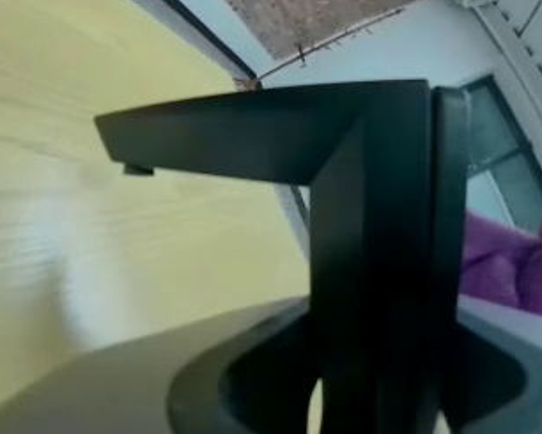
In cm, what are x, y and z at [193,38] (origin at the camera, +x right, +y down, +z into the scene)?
(-66.5, -131.1, 184.5)

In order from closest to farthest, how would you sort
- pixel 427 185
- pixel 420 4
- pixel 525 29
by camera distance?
pixel 427 185
pixel 525 29
pixel 420 4

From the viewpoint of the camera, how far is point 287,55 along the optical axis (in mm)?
2461

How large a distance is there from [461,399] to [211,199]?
305 mm

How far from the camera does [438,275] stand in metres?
0.063

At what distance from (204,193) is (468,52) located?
2780mm

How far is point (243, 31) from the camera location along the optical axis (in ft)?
6.668

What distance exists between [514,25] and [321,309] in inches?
119.09

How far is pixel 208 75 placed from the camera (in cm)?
42.4

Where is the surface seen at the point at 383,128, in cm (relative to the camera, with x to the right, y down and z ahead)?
(2.8, -2.3, 6.3)

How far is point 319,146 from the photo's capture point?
0.234 feet

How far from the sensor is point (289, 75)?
8.224 feet

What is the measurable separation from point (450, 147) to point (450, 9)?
3109 millimetres

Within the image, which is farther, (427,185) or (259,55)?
(259,55)

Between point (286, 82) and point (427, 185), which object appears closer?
point (427, 185)

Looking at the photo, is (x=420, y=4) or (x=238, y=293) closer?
(x=238, y=293)

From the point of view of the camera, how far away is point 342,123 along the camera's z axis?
0.220ft

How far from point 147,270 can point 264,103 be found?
186mm

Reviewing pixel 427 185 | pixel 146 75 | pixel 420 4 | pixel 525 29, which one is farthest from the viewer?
pixel 420 4

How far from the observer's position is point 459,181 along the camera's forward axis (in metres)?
0.059

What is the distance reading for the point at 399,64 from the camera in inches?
80.32

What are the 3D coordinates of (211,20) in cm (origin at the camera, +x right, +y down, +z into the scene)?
(-56.0, -149.1, 184.7)

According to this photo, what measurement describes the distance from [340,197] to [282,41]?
2.720 metres
